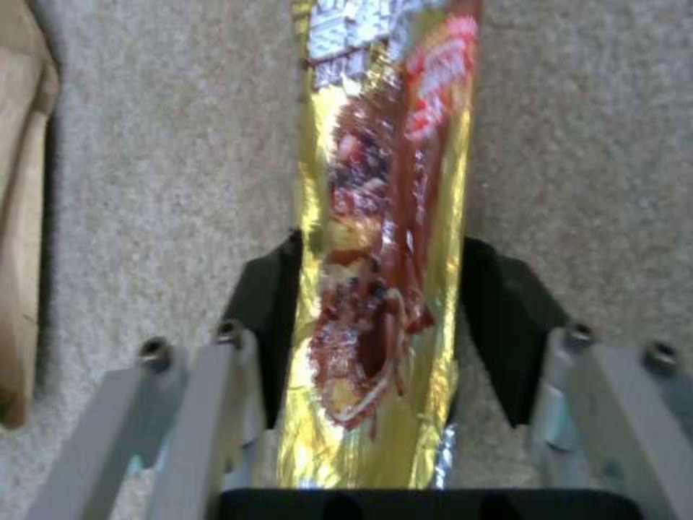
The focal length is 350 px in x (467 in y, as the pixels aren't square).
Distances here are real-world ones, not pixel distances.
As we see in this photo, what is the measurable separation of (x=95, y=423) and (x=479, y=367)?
0.120 meters

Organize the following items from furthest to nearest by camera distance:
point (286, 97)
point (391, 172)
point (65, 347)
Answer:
1. point (65, 347)
2. point (286, 97)
3. point (391, 172)

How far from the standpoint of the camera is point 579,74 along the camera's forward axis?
0.400ft

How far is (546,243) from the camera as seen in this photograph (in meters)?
0.127

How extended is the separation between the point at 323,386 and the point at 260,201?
0.070 meters

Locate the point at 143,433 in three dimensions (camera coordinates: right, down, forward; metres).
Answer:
(-0.041, 0.026, 0.071)

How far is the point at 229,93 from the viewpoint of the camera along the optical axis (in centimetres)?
15.6

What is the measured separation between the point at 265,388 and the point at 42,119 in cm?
17.7

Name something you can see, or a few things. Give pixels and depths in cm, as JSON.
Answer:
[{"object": "yellow-brown snack wrapper", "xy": [382, 239], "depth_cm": 11.3}, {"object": "tan crumpled paper", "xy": [22, 216], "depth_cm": 17.4}]

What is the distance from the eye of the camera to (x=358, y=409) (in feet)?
0.376

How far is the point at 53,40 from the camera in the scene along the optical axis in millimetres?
180

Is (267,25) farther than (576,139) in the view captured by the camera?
Yes

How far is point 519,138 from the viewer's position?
0.128 metres

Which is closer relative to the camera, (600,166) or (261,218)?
(600,166)

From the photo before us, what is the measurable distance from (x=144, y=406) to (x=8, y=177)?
0.537ft

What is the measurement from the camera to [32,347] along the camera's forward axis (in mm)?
180

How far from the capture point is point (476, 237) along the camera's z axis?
132 mm

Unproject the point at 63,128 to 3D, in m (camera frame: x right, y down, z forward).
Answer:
(-0.147, -0.053, 0.181)
